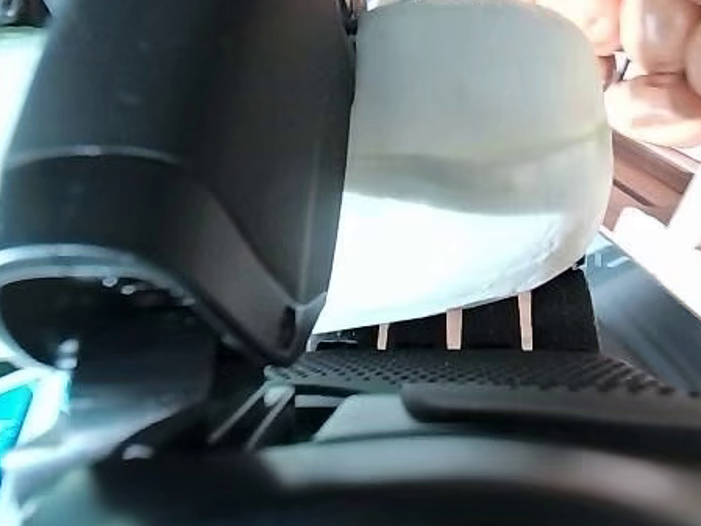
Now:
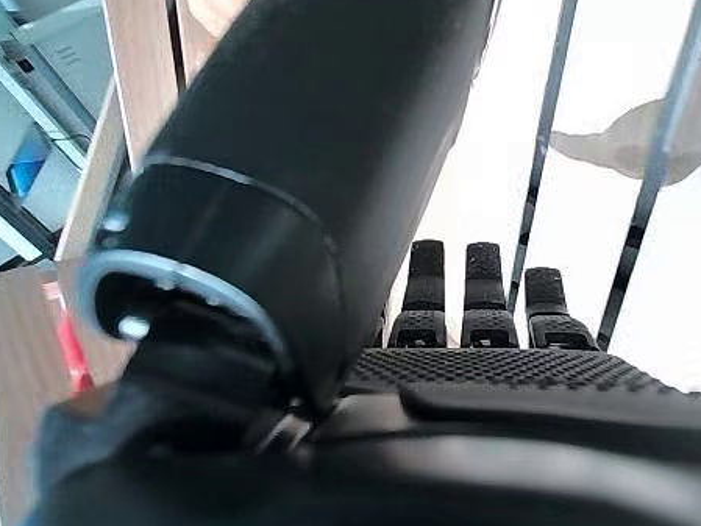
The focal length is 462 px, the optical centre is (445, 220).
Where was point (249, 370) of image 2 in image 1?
on the gripper
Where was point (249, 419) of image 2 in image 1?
on the gripper
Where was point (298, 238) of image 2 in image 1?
on the gripper
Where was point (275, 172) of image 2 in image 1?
on the gripper
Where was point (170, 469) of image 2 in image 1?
on the gripper
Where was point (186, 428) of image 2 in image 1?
on the gripper
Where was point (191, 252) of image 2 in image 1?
on the gripper
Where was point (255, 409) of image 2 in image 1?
on the gripper
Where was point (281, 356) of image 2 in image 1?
on the gripper
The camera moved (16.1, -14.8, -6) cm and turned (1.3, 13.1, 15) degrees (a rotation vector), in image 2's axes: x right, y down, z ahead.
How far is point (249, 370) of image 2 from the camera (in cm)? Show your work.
Same point in image 1: it moves with the camera, so can't triangulate
Depth by eye ≈ 5.4 cm
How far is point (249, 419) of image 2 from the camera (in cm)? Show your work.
Same point in image 1: it moves with the camera, so can't triangulate
Depth by eye ≈ 5.3 cm
